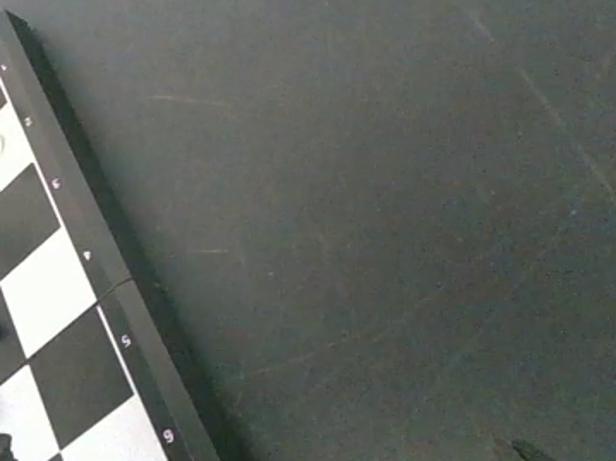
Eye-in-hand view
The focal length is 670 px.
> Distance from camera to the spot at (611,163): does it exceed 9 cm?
Yes.
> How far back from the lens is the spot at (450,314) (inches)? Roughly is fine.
7 in.
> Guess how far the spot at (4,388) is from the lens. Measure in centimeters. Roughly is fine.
21 cm.
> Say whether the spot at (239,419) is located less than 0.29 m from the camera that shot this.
Yes.
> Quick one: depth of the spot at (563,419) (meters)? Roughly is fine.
0.16 m.
